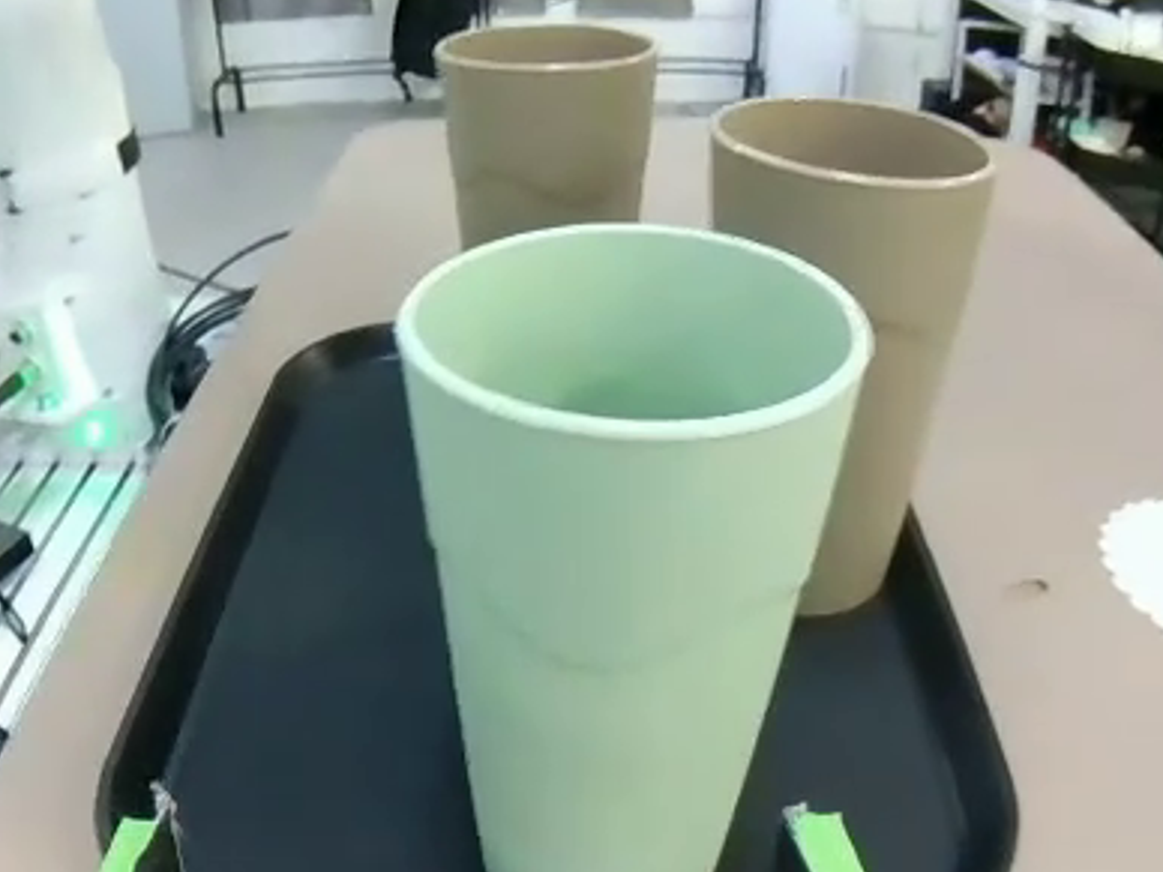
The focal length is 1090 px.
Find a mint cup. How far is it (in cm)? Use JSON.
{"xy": [633, 567], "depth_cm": 18.0}
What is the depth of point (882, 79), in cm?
375.0
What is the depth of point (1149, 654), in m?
0.33
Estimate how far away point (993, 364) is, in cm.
49.7
